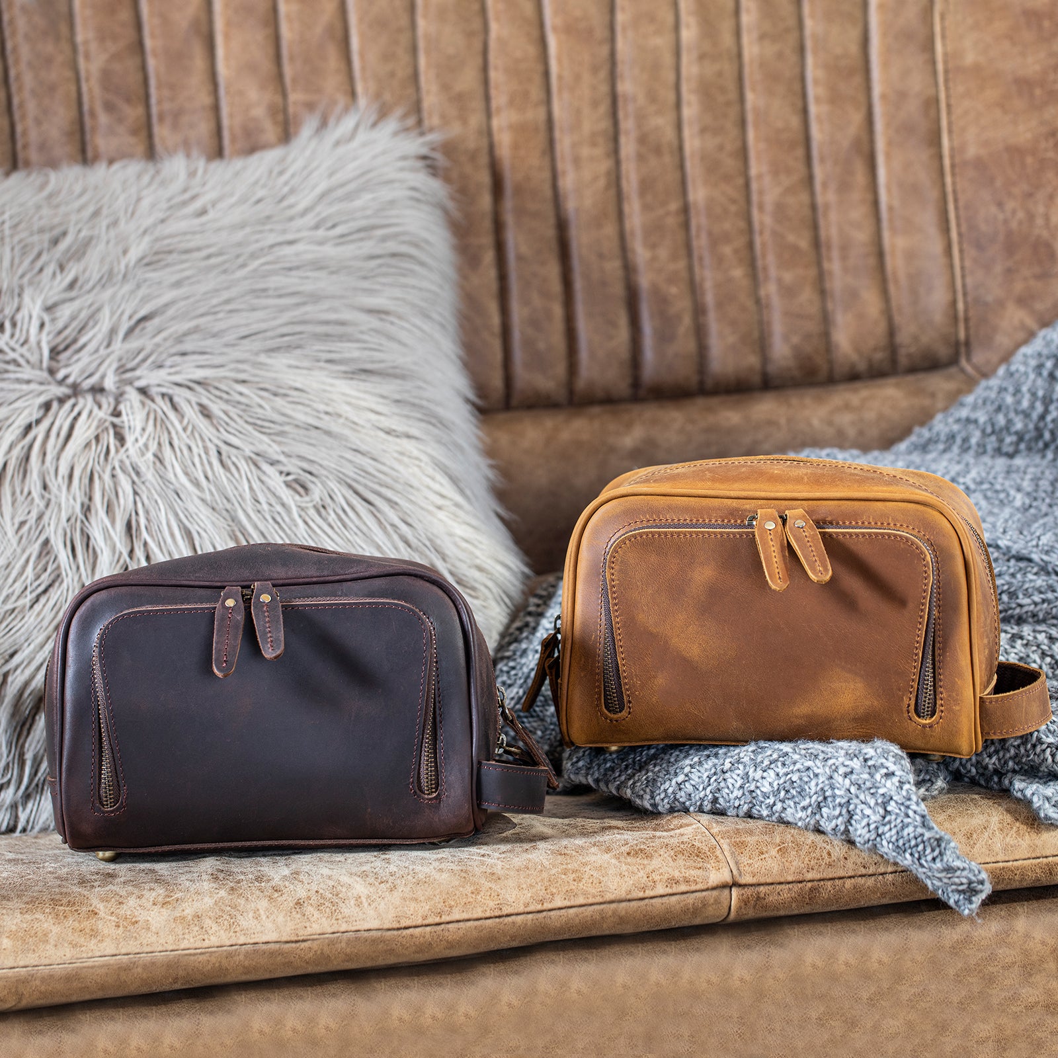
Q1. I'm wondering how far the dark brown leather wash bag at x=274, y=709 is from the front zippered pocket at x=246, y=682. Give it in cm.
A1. 2.2 cm.

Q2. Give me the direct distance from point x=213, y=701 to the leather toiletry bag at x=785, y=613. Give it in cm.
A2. 33.1 cm.

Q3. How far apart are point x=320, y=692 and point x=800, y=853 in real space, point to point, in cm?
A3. 28.2 cm.

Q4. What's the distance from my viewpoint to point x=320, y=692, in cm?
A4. 85.9 cm.

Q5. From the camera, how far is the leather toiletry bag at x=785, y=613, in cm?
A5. 90.1 cm.

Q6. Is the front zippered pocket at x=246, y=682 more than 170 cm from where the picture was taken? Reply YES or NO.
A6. NO.

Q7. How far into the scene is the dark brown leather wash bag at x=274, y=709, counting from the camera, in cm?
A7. 85.6 cm.

